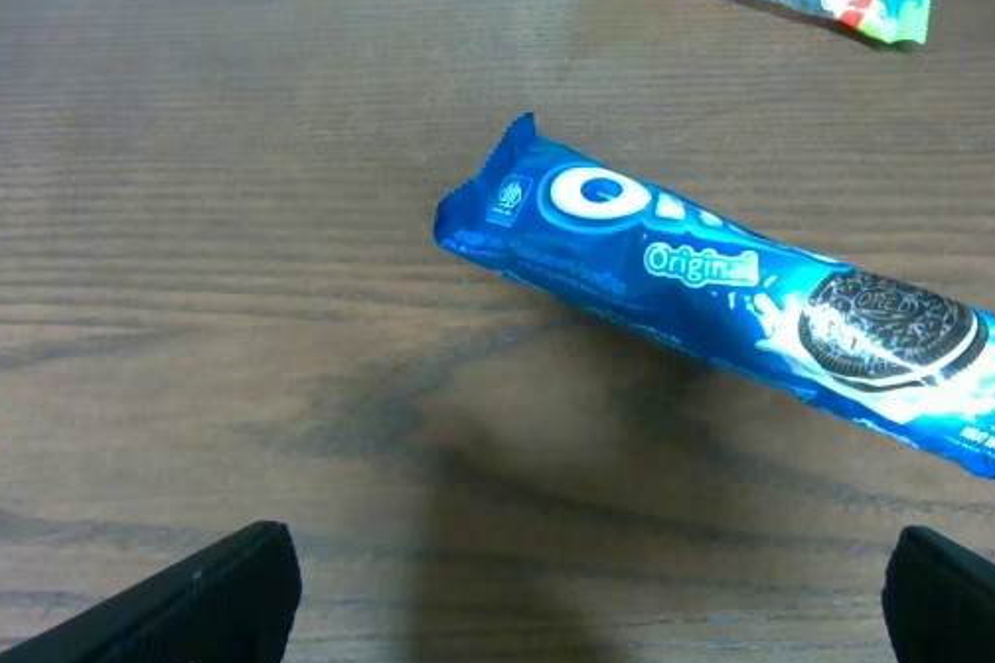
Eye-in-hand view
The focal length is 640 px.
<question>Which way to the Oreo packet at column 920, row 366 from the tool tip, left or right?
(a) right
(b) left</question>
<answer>a</answer>
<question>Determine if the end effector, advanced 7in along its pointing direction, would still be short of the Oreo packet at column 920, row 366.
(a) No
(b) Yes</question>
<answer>a</answer>
